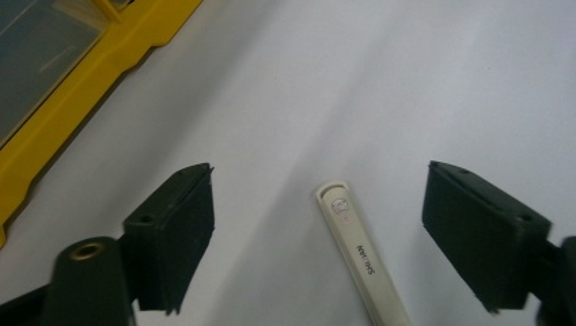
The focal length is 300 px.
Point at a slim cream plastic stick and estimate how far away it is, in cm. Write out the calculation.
Position in the image: (360, 258)
Opposite edges: (347, 263), (376, 251)
Size in the image = √((376 - 347)² + (263 - 251)²) = 31 px
Physical size ≈ 1.3 cm
Depth = focal length × physical size / size in the image = 300 × 1.3 / 31 = 12.6 cm
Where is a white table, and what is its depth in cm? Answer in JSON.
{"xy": [408, 82], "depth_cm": 15.7}
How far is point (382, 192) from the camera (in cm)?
13.8
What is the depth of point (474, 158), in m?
0.14
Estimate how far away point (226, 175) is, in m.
0.15
